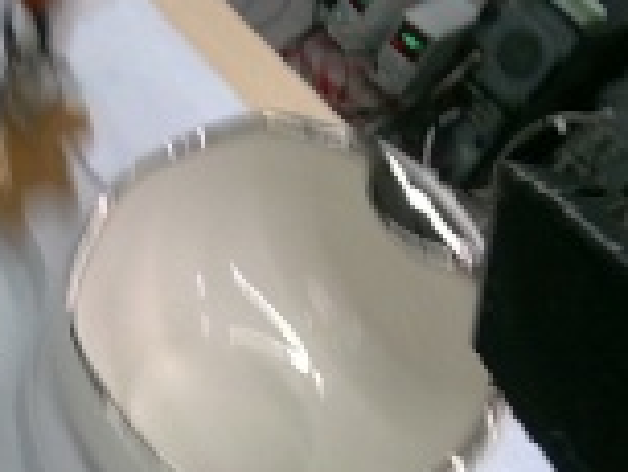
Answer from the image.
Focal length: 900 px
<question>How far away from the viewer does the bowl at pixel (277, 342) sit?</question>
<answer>13 in</answer>
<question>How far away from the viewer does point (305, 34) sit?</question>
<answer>70 in</answer>
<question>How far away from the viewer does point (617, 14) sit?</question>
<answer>59 in</answer>
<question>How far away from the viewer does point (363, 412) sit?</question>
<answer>12 in</answer>
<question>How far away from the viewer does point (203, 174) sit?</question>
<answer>11 in</answer>
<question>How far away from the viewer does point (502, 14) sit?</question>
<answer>59 in</answer>
